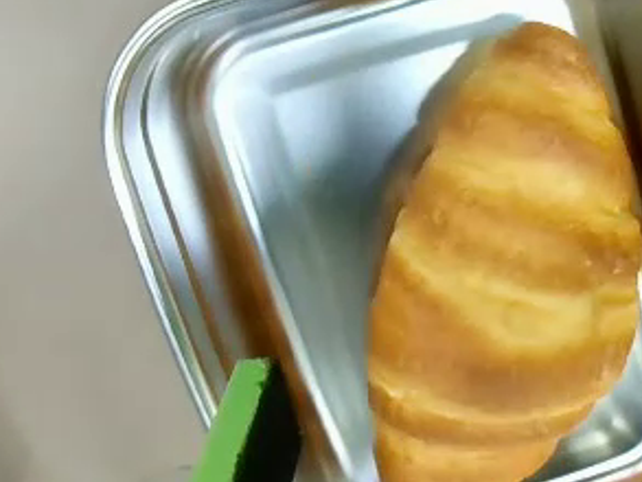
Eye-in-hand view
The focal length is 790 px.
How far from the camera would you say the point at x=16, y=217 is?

226 millimetres

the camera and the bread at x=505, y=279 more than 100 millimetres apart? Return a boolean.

True

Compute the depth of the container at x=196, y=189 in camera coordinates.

197 millimetres

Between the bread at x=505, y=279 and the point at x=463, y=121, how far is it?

39 millimetres

